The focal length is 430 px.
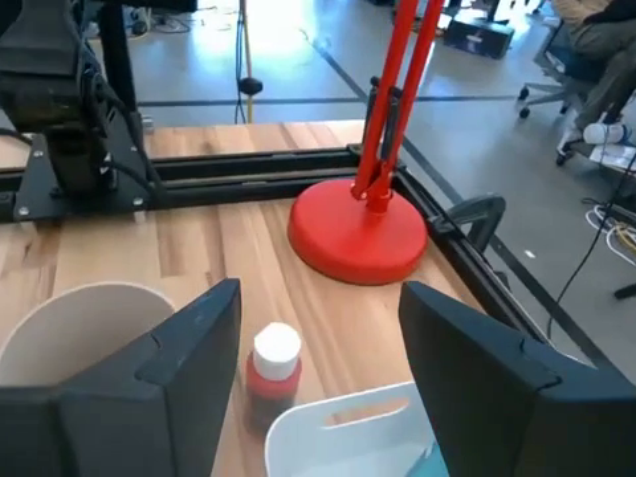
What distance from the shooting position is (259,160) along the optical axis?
0.527 metres

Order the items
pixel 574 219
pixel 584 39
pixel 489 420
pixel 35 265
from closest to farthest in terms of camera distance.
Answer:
1. pixel 489 420
2. pixel 35 265
3. pixel 574 219
4. pixel 584 39

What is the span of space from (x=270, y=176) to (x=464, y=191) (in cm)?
186.8

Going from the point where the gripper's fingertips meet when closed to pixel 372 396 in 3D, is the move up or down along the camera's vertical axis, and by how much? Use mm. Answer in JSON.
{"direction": "down", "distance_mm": 72}

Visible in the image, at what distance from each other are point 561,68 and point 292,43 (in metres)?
1.994

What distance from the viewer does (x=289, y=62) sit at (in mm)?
3243

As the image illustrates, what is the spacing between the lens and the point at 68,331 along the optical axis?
0.222 meters

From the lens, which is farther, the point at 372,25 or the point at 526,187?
the point at 372,25

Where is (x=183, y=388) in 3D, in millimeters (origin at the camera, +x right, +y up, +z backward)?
(-20, -23, -63)

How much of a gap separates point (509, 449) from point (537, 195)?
8.043ft

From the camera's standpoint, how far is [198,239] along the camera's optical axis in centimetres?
43.5

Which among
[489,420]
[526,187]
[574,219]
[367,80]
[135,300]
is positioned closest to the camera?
[489,420]

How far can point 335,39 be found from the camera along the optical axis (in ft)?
12.462

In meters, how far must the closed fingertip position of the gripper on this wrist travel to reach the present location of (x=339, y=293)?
0.303

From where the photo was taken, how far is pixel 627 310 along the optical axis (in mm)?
1696

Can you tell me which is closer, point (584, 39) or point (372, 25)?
point (584, 39)

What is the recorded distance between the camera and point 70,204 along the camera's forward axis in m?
0.409

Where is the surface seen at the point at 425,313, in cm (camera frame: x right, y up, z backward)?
(2.2, -1.6, -9.2)

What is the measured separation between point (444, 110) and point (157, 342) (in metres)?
3.111

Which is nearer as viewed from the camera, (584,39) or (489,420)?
(489,420)

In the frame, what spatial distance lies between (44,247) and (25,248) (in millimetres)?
16

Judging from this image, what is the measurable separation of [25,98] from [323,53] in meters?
3.433

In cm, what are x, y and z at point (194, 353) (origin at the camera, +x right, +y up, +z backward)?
(-2.0, -1.9, -6.8)

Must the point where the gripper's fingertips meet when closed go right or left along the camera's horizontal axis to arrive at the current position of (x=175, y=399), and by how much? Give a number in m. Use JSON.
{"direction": "left", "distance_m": 0.023}

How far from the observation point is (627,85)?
93.33 inches

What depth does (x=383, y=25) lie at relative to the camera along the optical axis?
4291mm

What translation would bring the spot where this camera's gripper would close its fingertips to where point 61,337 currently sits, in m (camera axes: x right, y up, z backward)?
(-0.140, -0.034, -0.110)
